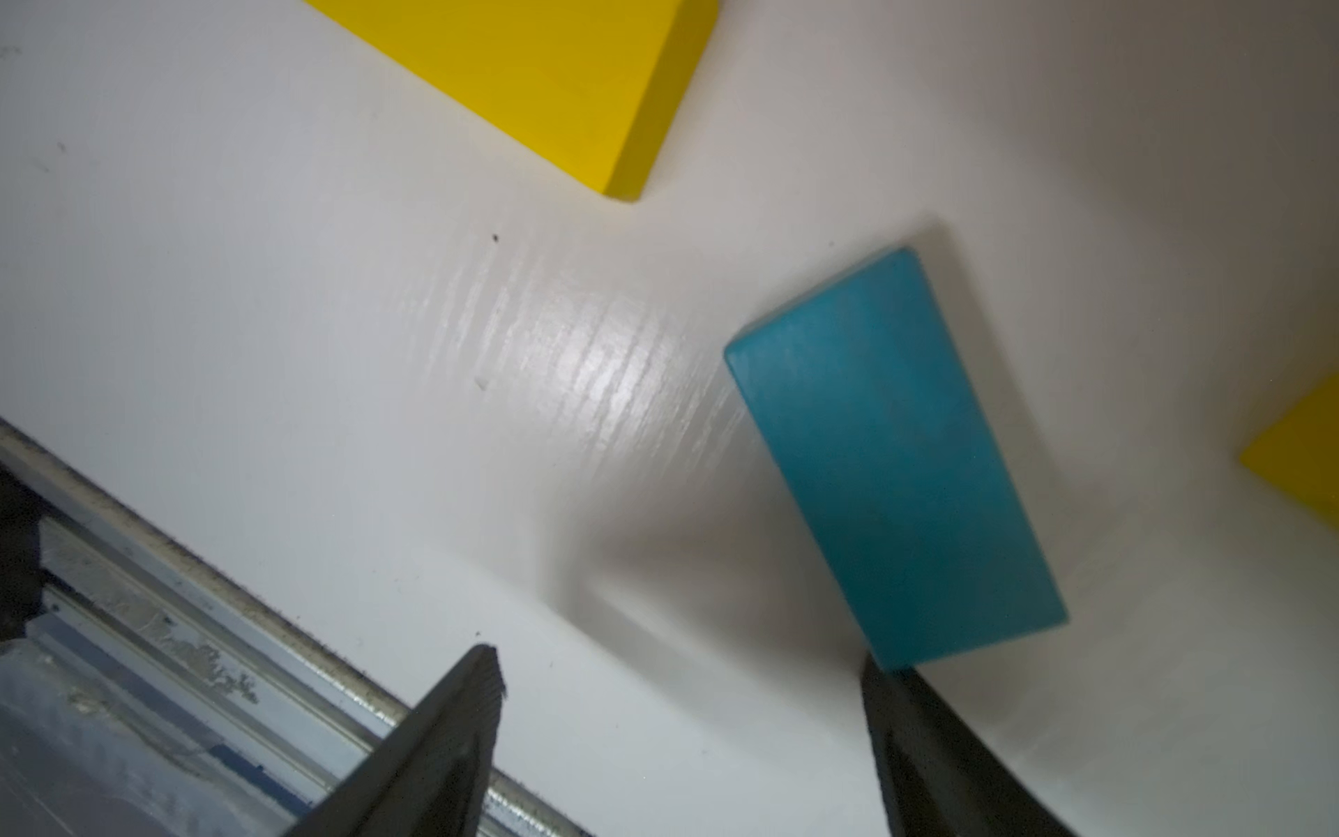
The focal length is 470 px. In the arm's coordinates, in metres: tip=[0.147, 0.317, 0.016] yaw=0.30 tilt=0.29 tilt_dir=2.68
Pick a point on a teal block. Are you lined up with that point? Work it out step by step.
Teal block: at (894, 463)
Where the gripper would land: (682, 646)
Gap right in the picture ≈ 0.037 m
Gap up in the picture ≈ 0.047 m
Picture right, in the arm's axes = (cos(yaw), sin(yaw)) = (cos(0.30), sin(0.30)) = (0.955, 0.296)
Picture up, in the arm's axes = (-sin(yaw), cos(yaw)) = (-0.296, 0.955)
Move = gap right × picture right + gap up × picture up = 0.037 × (0.955, 0.296) + 0.047 × (-0.296, 0.955) = (0.021, 0.056) m
New position = tip + move = (0.147, 0.317) + (0.021, 0.056) = (0.168, 0.373) m
Distance to move = √(0.021² + 0.056²) = 0.060 m
Lined up (within 0.02 m)? 0.060 ≥ 0.02, so no
